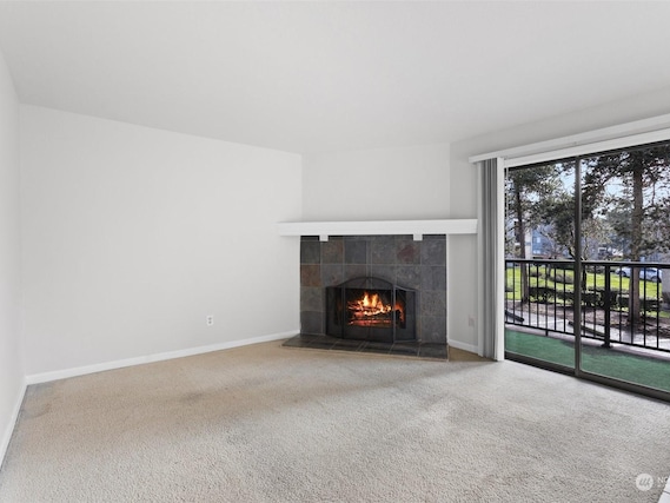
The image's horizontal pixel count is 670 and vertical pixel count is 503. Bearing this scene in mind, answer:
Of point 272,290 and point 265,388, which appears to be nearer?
point 265,388

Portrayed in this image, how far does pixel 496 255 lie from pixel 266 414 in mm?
2604

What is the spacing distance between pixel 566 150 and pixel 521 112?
0.51m

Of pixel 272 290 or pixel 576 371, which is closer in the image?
pixel 576 371

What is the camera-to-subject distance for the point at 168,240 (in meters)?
3.88

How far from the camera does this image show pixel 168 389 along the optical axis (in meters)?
3.07

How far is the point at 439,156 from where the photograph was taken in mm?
4214

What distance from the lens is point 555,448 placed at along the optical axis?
2.11 m

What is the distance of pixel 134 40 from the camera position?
2.15 meters

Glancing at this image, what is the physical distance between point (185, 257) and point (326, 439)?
255 cm

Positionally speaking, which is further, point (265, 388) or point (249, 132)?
point (249, 132)

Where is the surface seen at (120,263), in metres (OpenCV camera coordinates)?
(-2.03, 0.11, 3.61)

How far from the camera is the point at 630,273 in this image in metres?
3.56

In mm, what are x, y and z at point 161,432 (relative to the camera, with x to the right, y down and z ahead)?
(-1078, 1133, 2369)

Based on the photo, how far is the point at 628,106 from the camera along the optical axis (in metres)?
2.82

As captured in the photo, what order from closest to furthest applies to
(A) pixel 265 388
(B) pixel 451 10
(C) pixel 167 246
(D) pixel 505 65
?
(B) pixel 451 10, (D) pixel 505 65, (A) pixel 265 388, (C) pixel 167 246

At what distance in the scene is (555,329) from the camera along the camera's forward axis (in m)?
4.34

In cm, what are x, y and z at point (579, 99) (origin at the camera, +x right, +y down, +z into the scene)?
(192, -119, 287)

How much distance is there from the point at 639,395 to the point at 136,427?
12.0ft

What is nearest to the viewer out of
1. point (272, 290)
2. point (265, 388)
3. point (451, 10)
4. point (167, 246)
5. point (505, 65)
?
point (451, 10)

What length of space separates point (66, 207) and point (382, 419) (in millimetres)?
3167

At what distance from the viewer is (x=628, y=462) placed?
1965 mm

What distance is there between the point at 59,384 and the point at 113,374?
1.27 ft
